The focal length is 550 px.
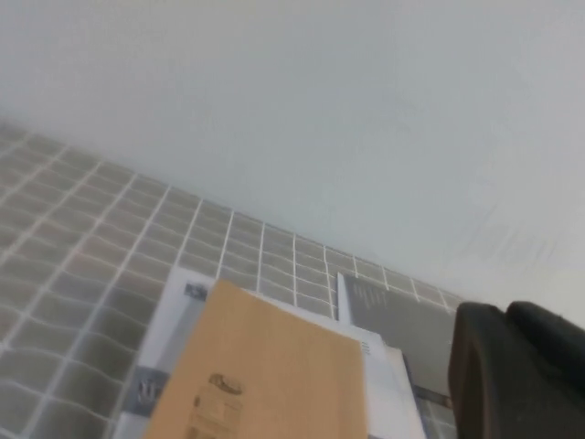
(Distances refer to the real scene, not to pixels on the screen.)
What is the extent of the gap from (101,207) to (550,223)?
632mm

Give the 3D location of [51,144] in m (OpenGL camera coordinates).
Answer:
(-0.331, 0.118, -0.787)

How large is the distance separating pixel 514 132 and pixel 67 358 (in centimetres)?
63.2

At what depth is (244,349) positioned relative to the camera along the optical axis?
42.1 cm

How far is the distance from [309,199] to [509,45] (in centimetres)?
33.4

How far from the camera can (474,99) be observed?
2.462ft

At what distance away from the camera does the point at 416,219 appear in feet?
2.72

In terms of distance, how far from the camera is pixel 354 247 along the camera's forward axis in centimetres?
85.2

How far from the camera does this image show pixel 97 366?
1.452ft

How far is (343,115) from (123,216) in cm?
32.3

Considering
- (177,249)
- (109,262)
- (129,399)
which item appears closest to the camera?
(129,399)

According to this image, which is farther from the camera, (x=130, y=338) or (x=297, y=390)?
(x=130, y=338)

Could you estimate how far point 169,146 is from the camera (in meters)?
0.80

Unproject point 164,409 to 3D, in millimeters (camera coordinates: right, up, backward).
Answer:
(-74, -110, -335)

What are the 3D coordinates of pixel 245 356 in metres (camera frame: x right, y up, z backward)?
(-0.031, -0.096, -0.415)

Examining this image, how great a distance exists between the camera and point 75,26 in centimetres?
73.2

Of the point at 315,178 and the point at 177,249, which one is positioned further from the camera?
the point at 315,178

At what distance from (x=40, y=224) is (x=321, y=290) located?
336mm

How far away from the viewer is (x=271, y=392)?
39.2 cm

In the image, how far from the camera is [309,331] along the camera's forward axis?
48.3 cm

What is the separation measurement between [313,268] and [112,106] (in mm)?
359

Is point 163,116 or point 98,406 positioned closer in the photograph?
point 98,406

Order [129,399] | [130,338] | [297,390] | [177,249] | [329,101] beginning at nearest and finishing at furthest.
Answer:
[129,399]
[297,390]
[130,338]
[177,249]
[329,101]
